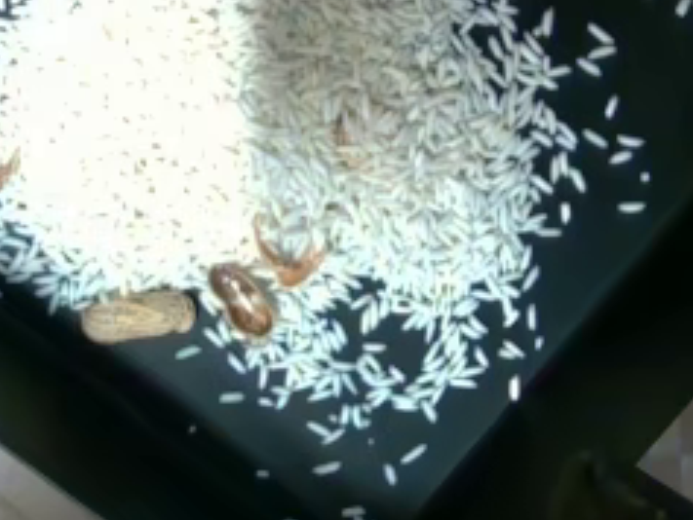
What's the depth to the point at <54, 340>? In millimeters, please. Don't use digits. Two hundred thirty-three millimetres.
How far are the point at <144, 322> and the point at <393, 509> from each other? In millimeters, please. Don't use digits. Eighty-one millimetres.
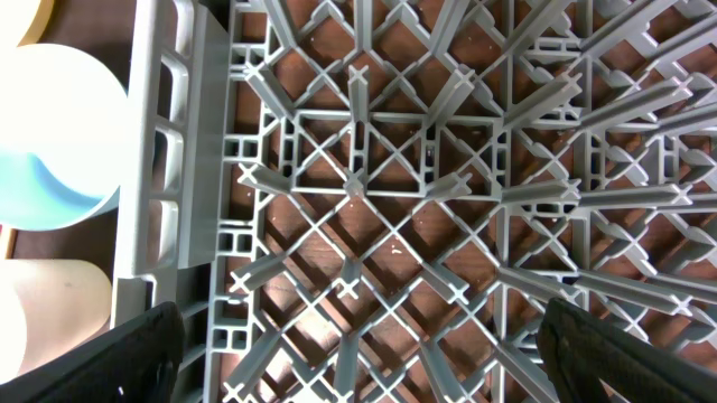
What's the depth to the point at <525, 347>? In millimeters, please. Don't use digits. Two hundred fifty-four millimetres.
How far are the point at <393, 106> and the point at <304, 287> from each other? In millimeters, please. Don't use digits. One hundred forty-four millimetres.
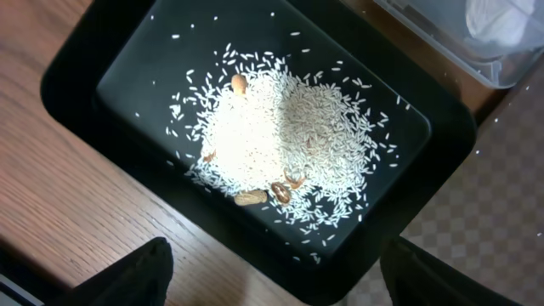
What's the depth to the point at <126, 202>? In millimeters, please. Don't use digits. Two hundred forty-two millimetres.
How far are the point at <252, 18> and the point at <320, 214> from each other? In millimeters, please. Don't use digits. One hundred seventy-three millimetres.
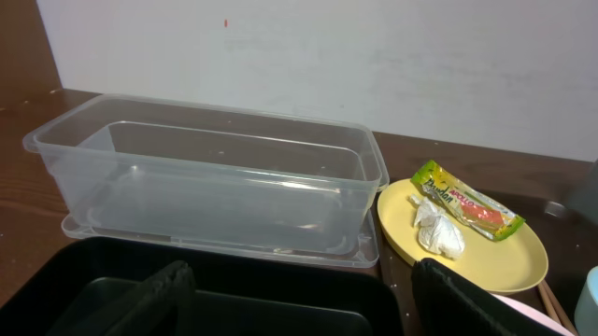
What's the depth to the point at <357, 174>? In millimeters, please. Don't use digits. Three hundred fifty-one millimetres.
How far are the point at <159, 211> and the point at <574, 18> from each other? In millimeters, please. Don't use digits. Six hundred seventy-one millimetres.
